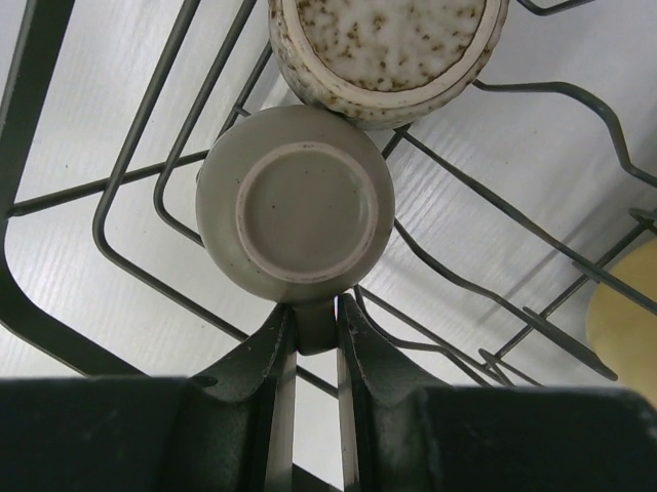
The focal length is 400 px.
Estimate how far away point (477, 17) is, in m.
0.113
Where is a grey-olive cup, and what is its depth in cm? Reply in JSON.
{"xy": [292, 206], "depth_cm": 11.8}
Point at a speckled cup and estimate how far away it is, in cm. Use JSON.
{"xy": [386, 46], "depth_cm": 11.4}
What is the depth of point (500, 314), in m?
0.220
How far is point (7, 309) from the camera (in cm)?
10.5
